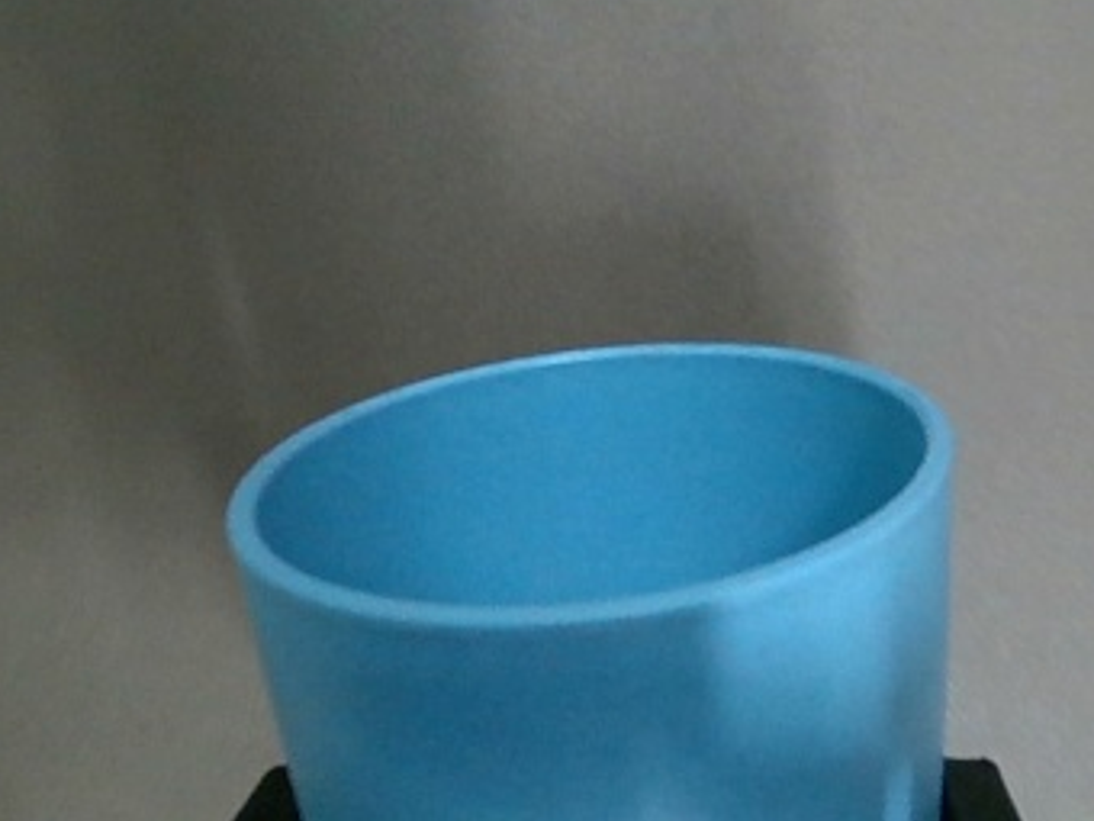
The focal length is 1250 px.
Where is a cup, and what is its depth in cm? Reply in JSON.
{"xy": [600, 610], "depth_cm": 11.3}
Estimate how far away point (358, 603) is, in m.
0.114
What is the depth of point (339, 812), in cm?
12.5
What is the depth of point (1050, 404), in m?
0.207
